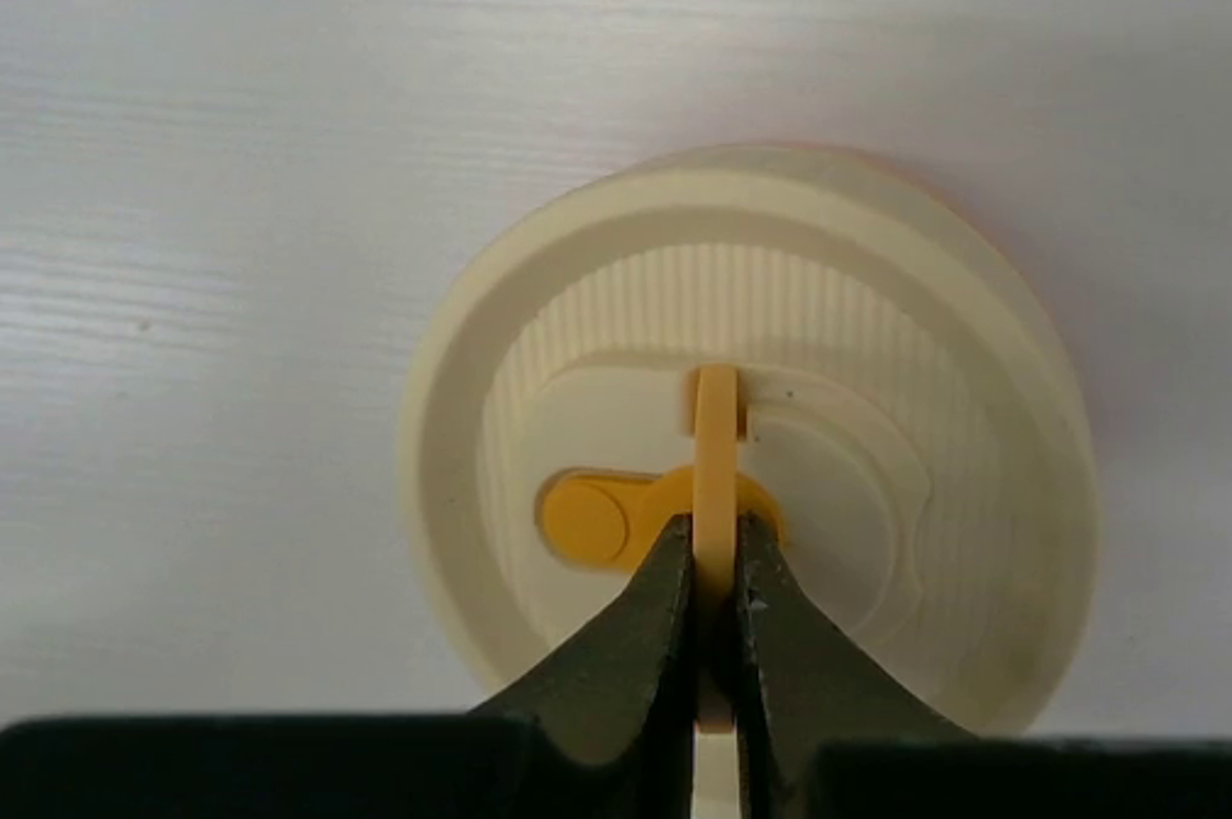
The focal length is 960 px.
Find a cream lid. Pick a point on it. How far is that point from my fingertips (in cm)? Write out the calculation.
Where the fingertips would meet: pixel (715, 540), depth ≈ 14.9 cm
Cream lid: pixel (938, 379), depth ≈ 14.1 cm
Forward = object depth − fingertip depth = 14.1 − 14.9 = -0.8 cm
Right of the fingertips ≈ 3.3 cm
Down from the fingertips ≈ -2.5 cm
Distance = √(forward² + right² + down²) = √((-0.8)² + 3.3² + (-2.5)²) = 4.2 cm
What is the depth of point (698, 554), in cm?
12.8
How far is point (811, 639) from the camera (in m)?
0.096
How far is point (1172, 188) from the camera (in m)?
0.185
